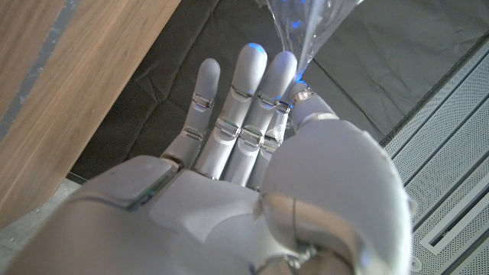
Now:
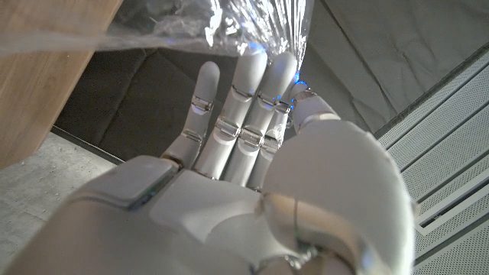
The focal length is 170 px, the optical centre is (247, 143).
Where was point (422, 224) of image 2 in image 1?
[431, 243]
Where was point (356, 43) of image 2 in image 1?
[337, 80]
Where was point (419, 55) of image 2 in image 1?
[393, 85]
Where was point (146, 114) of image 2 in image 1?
[155, 154]
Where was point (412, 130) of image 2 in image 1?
[403, 148]
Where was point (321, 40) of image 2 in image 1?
[307, 80]
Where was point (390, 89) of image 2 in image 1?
[374, 115]
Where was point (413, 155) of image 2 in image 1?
[409, 172]
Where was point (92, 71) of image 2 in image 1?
[108, 120]
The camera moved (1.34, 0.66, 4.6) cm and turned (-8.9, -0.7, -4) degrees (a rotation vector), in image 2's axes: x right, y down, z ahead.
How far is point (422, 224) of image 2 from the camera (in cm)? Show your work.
Match in image 1: (431, 243)
Lens distortion: small, but non-square pixels can throw off triangulation
Depth: about 97.0 cm
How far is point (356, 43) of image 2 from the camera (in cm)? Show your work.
Match in image 1: (337, 80)
Lens distortion: small, but non-square pixels can throw off triangulation
Depth: about 51.0 cm
